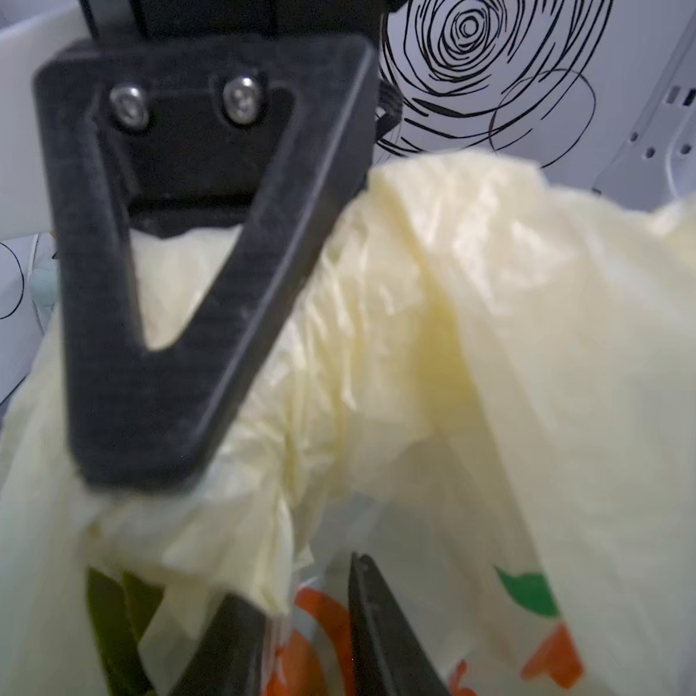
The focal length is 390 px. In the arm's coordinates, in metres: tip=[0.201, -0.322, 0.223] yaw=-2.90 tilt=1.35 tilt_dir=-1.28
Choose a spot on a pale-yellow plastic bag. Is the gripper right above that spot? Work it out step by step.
Pale-yellow plastic bag: at (466, 300)
Where the gripper would land: below the picture
Offset right in the picture ≈ 0.038 m
Offset up in the picture ≈ 0.008 m
Picture right, in the arm's axes = (cos(yaw), sin(yaw)) = (cos(-2.90), sin(-2.90)) = (-0.971, -0.239)
Picture up, in the arm's axes = (-sin(yaw), cos(yaw)) = (0.239, -0.971)
Move = offset right × picture right + offset up × picture up = 0.038 × (-0.971, -0.239) + 0.008 × (0.239, -0.971) = (-0.035, -0.017) m
New position = tip + move = (0.201, -0.322) + (-0.035, -0.017) = (0.166, -0.339) m
Distance to move = √((-0.035)² + (-0.017)²) = 0.039 m
Lined up (within 0.02 m)? 0.039 ≥ 0.02, so no
